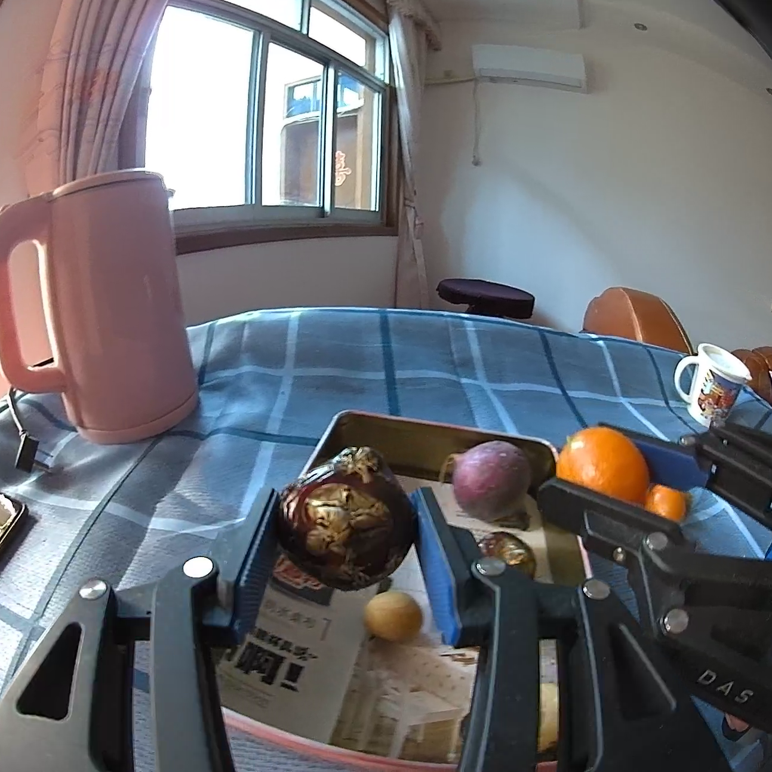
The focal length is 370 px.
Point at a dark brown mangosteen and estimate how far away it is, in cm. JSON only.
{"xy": [347, 523], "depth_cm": 9.6}
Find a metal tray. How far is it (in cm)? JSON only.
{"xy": [386, 421], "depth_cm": 24.0}
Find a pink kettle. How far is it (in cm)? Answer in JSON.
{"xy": [116, 307], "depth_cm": 24.2}
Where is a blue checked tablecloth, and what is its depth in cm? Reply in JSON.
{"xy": [415, 360], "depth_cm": 37.6}
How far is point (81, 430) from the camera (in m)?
0.27
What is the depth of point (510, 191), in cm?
194.7
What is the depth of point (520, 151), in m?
1.77
